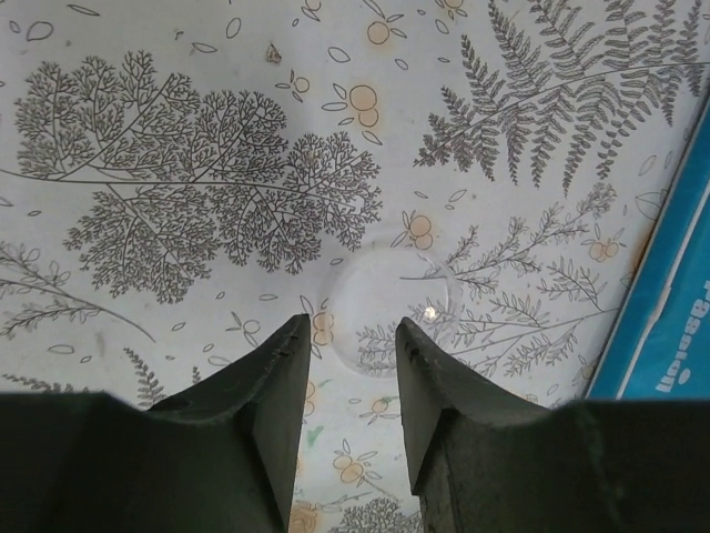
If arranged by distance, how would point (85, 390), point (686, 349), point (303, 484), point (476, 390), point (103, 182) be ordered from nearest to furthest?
point (476, 390) < point (103, 182) < point (85, 390) < point (303, 484) < point (686, 349)

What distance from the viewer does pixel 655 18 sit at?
19.6 cm

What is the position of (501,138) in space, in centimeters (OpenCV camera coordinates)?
(6.5, -5.9, 19.2)

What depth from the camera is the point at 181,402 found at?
2.91 inches

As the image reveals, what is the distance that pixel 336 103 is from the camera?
16.8 cm

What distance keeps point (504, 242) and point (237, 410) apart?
17.1 centimetres

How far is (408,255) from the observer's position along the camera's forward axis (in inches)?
7.77

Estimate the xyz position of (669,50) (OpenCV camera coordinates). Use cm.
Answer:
(14.8, -10.4, 20.3)

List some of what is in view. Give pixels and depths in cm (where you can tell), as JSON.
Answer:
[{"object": "clear round lid", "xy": [391, 308]}, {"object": "fern-print cloth", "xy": [165, 167], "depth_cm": 15.8}]

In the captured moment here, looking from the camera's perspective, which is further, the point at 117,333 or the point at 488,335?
the point at 488,335

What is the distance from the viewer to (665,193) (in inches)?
9.04

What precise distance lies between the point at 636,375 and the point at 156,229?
25.6 centimetres

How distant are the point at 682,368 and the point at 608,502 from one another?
282mm

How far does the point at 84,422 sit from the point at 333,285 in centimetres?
15.9

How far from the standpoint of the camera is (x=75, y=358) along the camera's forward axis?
0.169 metres

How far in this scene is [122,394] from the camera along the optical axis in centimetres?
17.9

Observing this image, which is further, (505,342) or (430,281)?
(505,342)

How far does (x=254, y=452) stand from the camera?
0.237 ft
